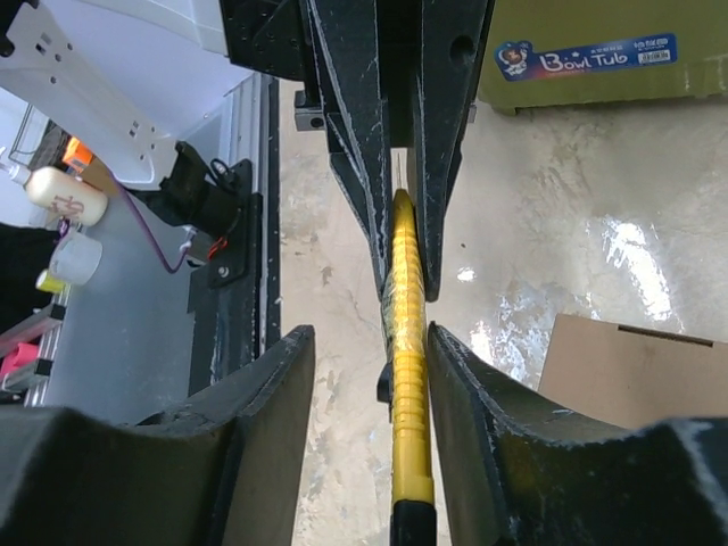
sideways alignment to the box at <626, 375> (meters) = right by 0.159
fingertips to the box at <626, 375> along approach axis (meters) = 0.049
